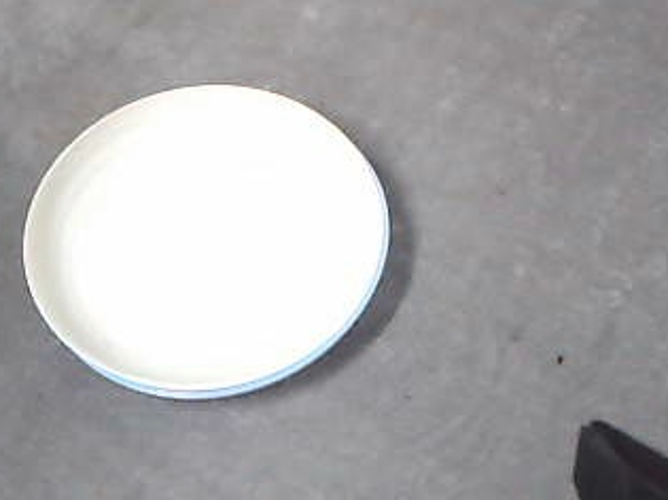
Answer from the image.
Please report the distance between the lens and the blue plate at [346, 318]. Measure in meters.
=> Approximately 0.503 m.
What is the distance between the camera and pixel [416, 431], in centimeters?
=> 48.4 cm.
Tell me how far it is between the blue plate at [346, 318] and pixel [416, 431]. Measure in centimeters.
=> Best guess: 6.6 cm.
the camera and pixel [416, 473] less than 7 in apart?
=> nope
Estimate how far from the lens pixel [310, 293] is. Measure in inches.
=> Close to 20.5 in.
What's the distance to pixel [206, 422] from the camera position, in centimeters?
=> 49.9 cm, roughly.
